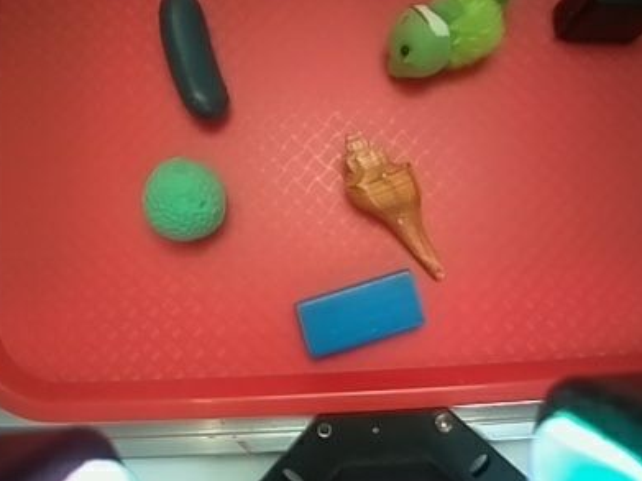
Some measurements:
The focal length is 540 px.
Working up from the photo's lower edge, would the blue block seen at (360, 314) be met later than the green ball? no
Using the usual image convention with the origin at the top-left corner, which has a greater row index: the blue block seen at (360, 314) or the orange seashell? the blue block
